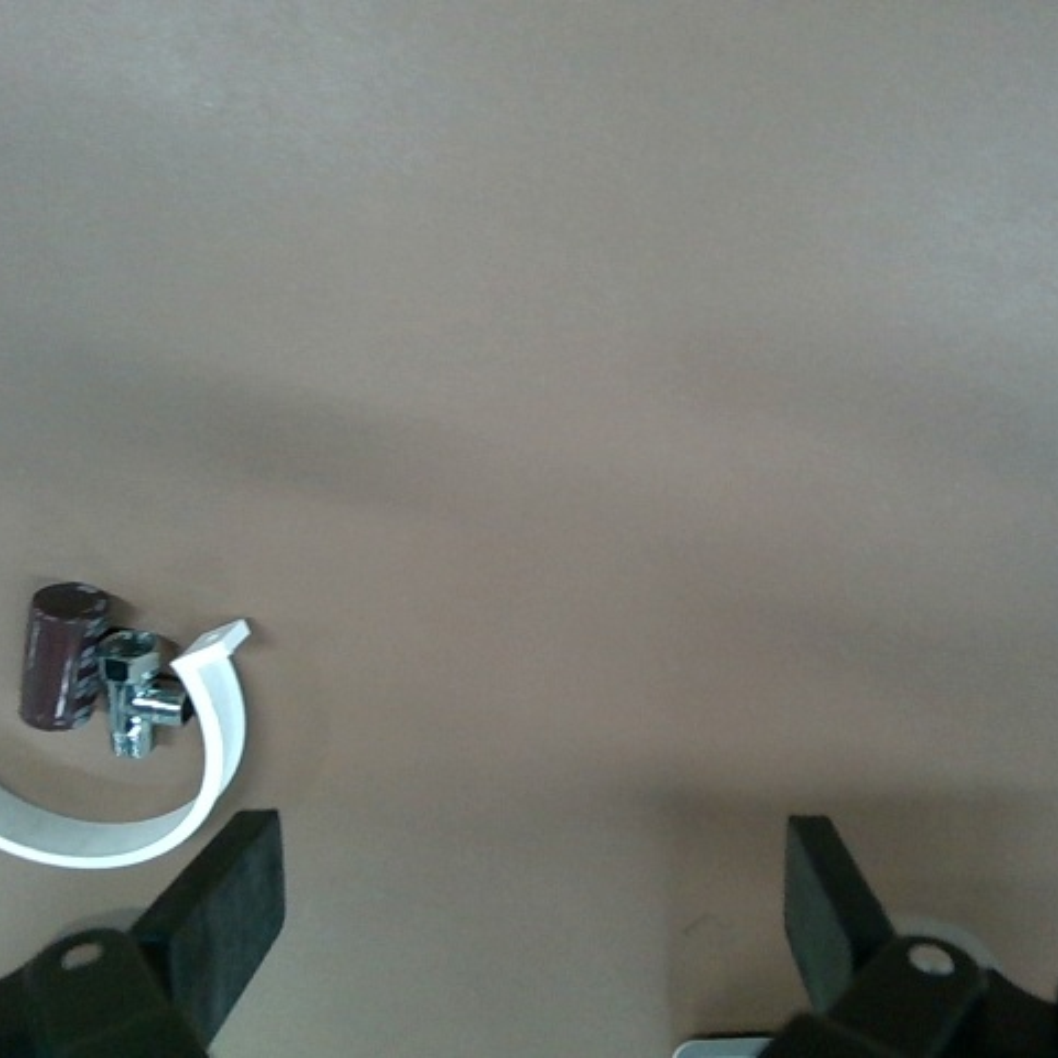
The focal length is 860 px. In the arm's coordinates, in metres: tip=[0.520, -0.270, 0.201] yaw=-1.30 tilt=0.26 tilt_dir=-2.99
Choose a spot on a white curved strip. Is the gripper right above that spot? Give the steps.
White curved strip: pixel (76, 829)
Going straight down, the gripper lands at: (575, 522)
Error right in the picture ~ -0.251 m
Error up in the picture ~ -0.160 m
Picture right, in the arm's axes = (cos(yaw), sin(yaw)) = (cos(-1.30), sin(-1.30)) = (0.267, -0.964)
Picture up, in the arm's axes = (-sin(yaw), cos(yaw)) = (0.964, 0.267)
Move = error right * picture right + error up * picture up = -0.251 * (0.267, -0.964) + (-0.160) * (0.964, 0.267) = (-0.221, 0.199) m
New position = tip + move = (0.520, -0.270) + (-0.221, 0.199) = (0.299, -0.071) m
Length of the move = sqrt((-0.221)**2 + 0.199**2) = 0.297 m
Lined up (within 0.02 m)? 0.297 >= 0.02, so no
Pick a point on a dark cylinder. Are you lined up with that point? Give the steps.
Dark cylinder: pixel (60, 653)
Going straight down, the gripper lands at: (575, 522)
Error right in the picture ~ -0.220 m
Error up in the picture ~ -0.051 m
Picture right, in the arm's axes = (cos(yaw), sin(yaw)) = (cos(-1.30), sin(-1.30)) = (0.267, -0.964)
Picture up, in the arm's axes = (-sin(yaw), cos(yaw)) = (0.964, 0.267)
Move = error right * picture right + error up * picture up = -0.220 * (0.267, -0.964) + (-0.051) * (0.964, 0.267) = (-0.108, 0.198) m
New position = tip + move = (0.520, -0.270) + (-0.108, 0.198) = (0.412, -0.072) m
Length of the move = sqrt((-0.108)**2 + 0.198**2) = 0.226 m
Lined up (within 0.02 m)? 0.226 >= 0.02, so no
